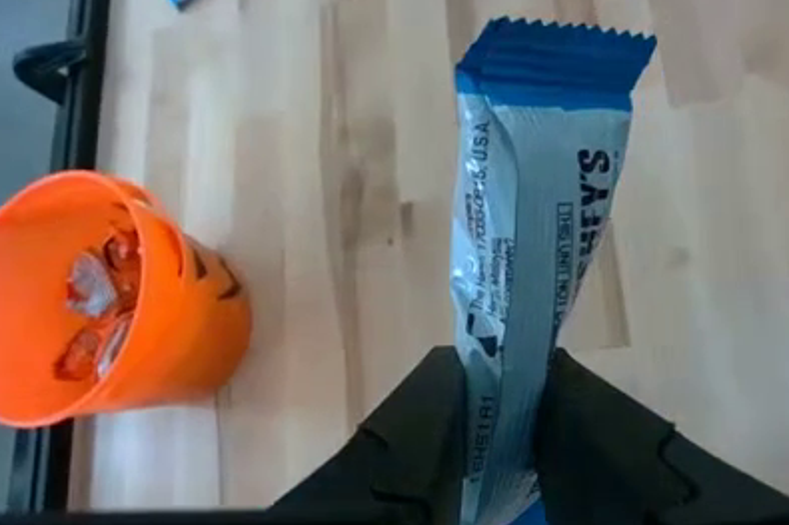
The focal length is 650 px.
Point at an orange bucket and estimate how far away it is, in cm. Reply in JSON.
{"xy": [14, 324], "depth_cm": 40.2}
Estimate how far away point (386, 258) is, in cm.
42.2
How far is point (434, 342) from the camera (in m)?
0.40
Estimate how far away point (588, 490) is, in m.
0.07
